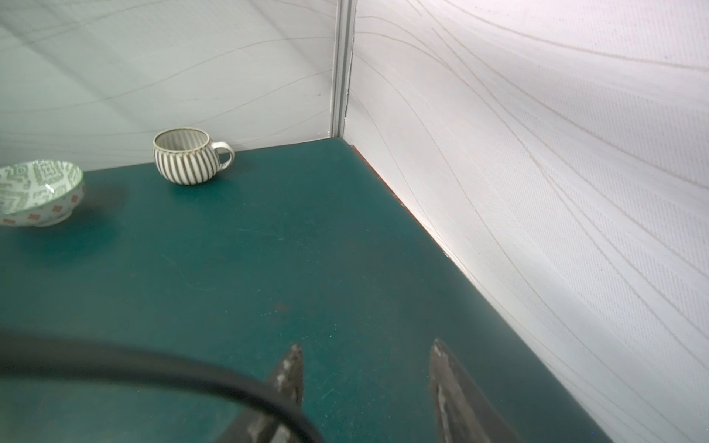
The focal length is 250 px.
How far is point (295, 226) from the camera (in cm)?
47.9
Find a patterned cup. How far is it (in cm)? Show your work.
Position in the image: (183, 165)
Opposite edges: (193, 128), (193, 184)
Size in the image = 184 - 128 = 56 px
True size ≈ 11.1 cm
Distance = focal length * true size / size in the image = 250 * 11.1 / 56 = 49.6 cm
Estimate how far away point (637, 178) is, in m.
0.263
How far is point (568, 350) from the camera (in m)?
0.350
